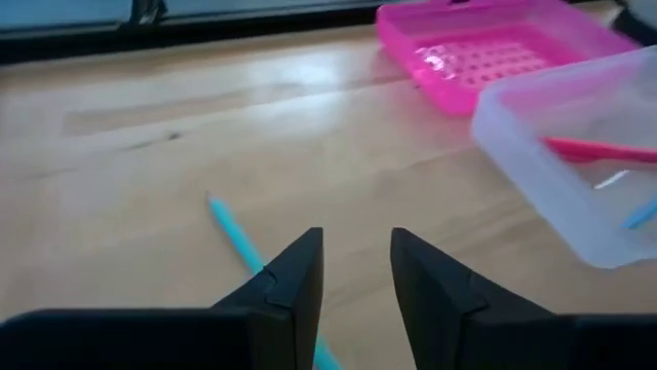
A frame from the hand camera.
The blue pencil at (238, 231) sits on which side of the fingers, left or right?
The answer is left.

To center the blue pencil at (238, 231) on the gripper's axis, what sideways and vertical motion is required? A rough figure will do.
The gripper should go 6 cm to the left and 3 cm down.

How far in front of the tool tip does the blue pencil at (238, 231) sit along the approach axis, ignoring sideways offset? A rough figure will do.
6 cm more.

